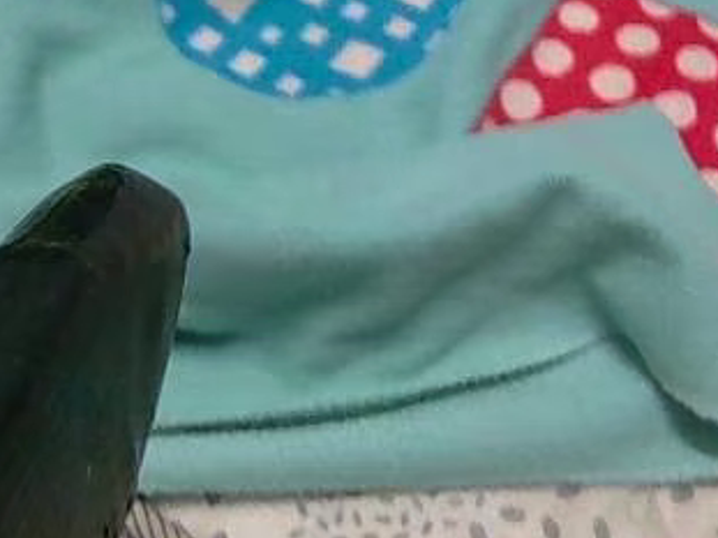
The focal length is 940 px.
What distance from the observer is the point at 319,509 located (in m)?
0.309

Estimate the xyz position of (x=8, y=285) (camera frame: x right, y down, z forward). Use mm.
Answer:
(-26, 1, 73)

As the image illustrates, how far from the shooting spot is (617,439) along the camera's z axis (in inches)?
12.28

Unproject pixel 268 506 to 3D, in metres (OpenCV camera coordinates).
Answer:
(-0.028, 0.075, 0.310)

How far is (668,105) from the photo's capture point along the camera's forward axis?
0.386 m

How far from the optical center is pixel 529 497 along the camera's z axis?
1.018ft

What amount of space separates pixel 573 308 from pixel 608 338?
0.016m

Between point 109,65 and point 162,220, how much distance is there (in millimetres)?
310

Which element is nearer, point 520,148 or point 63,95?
point 520,148

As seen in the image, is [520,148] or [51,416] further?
[520,148]

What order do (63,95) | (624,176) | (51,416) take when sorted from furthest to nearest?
(63,95) → (624,176) → (51,416)

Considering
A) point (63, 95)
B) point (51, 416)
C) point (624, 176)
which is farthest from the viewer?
point (63, 95)

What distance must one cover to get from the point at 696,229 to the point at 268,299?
0.143 meters

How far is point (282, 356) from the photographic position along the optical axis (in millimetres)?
315

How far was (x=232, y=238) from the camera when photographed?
0.976ft

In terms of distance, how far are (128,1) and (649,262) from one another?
244mm

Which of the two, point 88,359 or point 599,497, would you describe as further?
point 599,497

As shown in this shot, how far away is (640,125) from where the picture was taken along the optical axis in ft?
1.125

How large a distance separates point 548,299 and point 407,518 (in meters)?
0.085

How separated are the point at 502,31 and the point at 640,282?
152 mm

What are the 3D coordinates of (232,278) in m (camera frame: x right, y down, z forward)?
(-0.040, 0.002, 0.304)

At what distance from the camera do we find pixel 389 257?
297 mm

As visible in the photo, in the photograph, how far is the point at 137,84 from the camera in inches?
15.15
